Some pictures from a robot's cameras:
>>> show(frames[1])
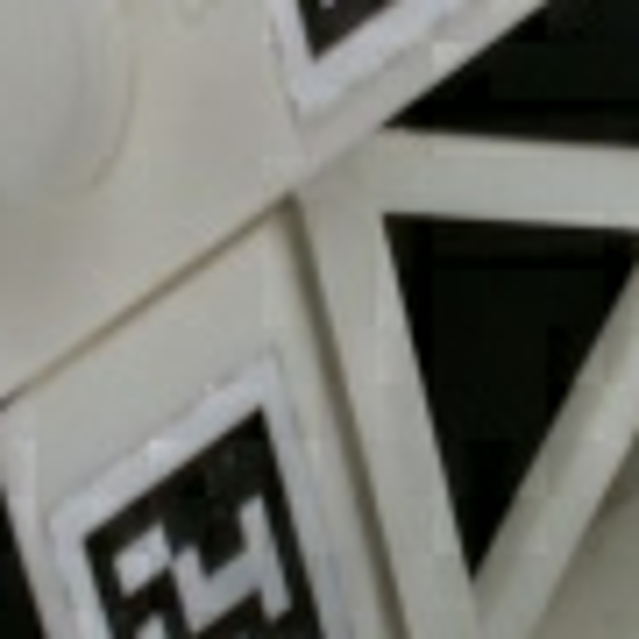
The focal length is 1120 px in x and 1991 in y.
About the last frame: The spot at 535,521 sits 12.8 centimeters from the camera.
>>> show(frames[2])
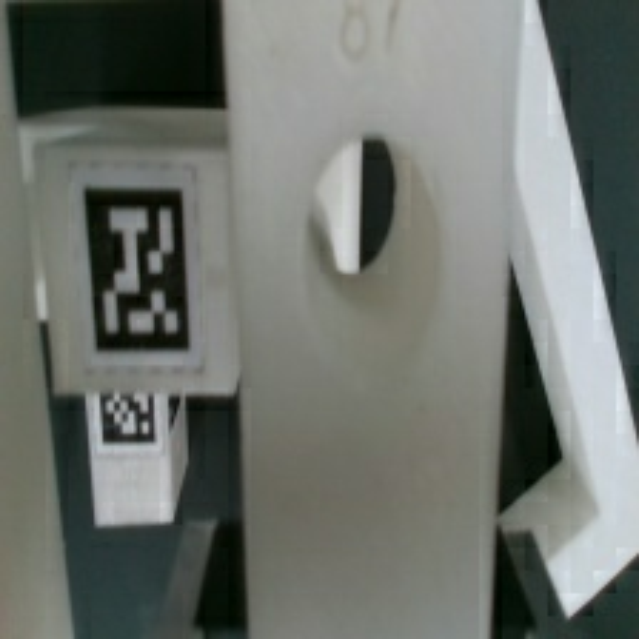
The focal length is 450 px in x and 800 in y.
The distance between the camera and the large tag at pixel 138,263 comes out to 9.5 centimeters.
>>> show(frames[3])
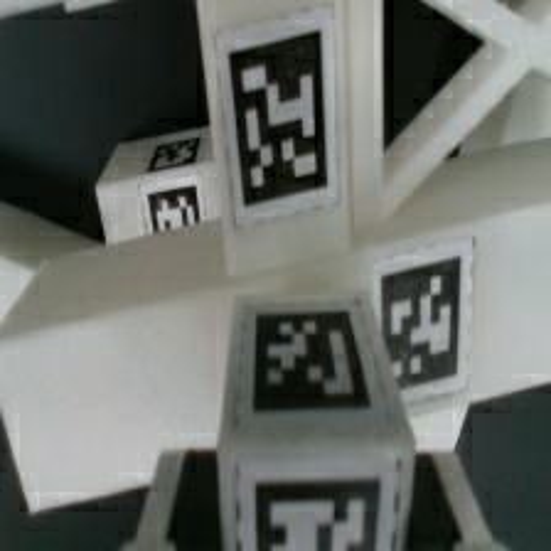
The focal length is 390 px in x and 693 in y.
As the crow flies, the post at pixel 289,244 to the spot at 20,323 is 6.7 centimeters.
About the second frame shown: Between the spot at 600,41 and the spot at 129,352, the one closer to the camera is the spot at 129,352.
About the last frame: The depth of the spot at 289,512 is 6.1 centimeters.
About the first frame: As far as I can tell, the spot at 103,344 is 12.2 centimeters from the camera.
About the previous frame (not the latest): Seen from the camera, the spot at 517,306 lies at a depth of 20.1 centimeters.
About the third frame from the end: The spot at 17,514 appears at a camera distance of 12.3 centimeters.
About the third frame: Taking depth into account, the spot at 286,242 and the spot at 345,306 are 2.0 centimeters apart.
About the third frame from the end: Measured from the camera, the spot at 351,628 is 12.4 centimeters away.
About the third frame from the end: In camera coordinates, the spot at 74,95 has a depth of 10.5 centimeters.
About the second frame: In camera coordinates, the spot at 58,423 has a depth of 20.4 centimeters.
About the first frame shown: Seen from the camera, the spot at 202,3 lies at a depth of 11.7 centimeters.
